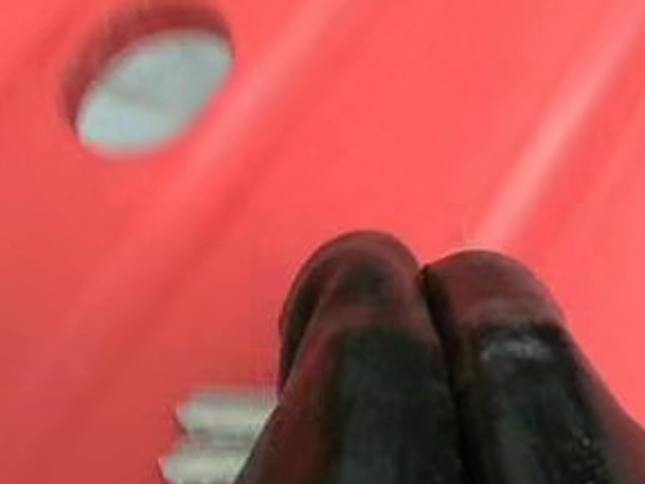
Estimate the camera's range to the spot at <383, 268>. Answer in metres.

Approximately 0.087 m

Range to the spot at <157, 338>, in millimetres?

Approximately 126 mm

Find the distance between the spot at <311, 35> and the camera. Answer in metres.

Approximately 0.145 m

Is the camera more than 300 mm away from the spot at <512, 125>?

No

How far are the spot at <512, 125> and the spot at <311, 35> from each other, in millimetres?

Approximately 35 mm

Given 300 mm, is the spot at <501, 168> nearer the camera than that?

Yes

